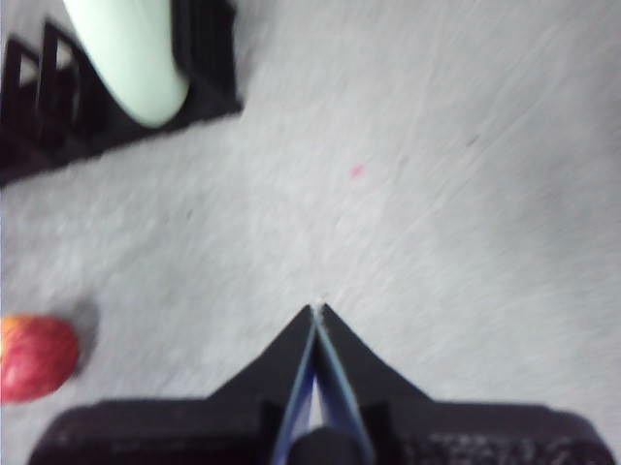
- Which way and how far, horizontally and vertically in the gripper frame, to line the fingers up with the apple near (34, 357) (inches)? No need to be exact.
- In the end effector's frame, pointing the fingers straight at the apple near (34, 357) calls for a shift of 9 inches to the left and 6 inches down.
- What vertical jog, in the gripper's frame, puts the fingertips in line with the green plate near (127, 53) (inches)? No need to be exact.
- In the gripper frame, the vertical correction needed to align with the green plate near (127, 53) is 3 inches up.
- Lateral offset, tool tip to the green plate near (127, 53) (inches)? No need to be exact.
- 5 inches to the left to line up with the green plate near (127, 53).
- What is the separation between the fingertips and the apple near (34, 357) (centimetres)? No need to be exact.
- 33 centimetres from the fingertips.
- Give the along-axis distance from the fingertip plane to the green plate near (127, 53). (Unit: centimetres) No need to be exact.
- Around 19 centimetres to go.
